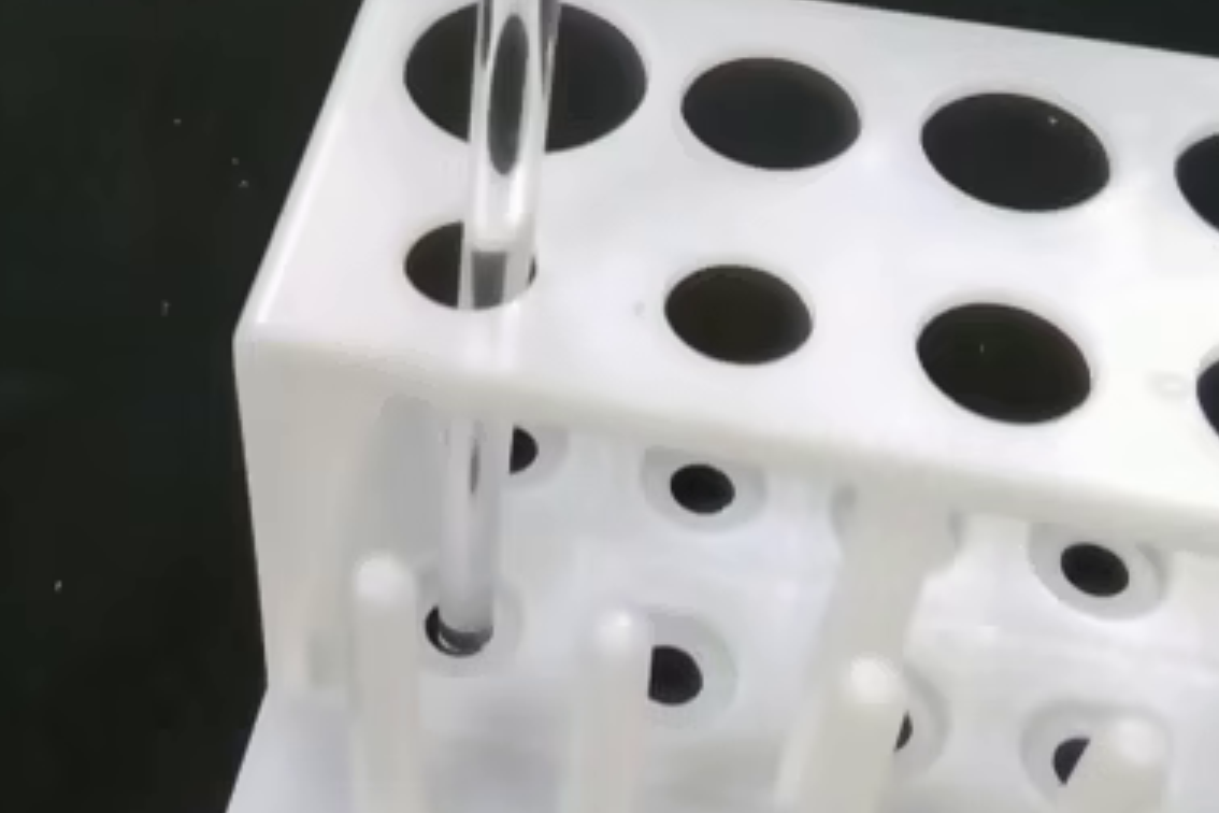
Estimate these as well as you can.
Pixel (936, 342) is 3.3in above the table.
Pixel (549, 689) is 0.0in above the table.
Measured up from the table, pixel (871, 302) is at 3.5in.
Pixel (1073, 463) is 3.5in above the table.
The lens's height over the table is 10.3in.
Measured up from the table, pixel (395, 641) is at 2.2in.
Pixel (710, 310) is 3.3in above the table.
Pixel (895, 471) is 3.4in above the table.
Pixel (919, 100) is 3.5in above the table.
